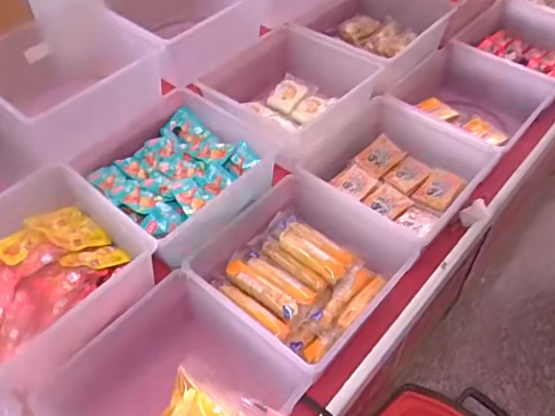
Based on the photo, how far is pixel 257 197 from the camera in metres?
0.916

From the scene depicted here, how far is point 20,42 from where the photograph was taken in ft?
3.314

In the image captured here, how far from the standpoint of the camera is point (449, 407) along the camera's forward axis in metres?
1.183

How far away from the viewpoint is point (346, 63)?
3.641 feet

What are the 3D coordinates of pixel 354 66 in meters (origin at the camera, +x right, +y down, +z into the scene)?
(0.171, -0.314, 1.098)

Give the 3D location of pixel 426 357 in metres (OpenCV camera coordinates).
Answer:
(0.474, 0.474, 1.569)

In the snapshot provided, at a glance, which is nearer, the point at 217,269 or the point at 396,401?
the point at 217,269

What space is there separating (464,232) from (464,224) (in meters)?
0.016

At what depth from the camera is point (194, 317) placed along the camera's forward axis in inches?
33.40

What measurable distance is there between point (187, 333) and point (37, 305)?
9.50 inches

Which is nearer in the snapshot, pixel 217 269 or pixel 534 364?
pixel 217 269

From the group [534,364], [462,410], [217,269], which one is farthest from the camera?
[534,364]

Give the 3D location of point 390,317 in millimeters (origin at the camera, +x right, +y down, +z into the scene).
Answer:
(202, 196, 882)

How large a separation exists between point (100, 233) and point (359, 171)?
0.523m

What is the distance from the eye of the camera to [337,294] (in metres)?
0.870

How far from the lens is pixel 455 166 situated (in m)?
1.038

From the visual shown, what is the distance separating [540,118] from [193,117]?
83.7 cm

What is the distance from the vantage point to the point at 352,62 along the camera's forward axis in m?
1.098

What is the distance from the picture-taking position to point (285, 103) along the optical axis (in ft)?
3.723

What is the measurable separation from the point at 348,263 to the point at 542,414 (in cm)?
99.9

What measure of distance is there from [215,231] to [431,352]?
1.007m

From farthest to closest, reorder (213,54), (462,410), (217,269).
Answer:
(462,410) > (213,54) > (217,269)

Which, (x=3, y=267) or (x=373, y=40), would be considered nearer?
(x=3, y=267)
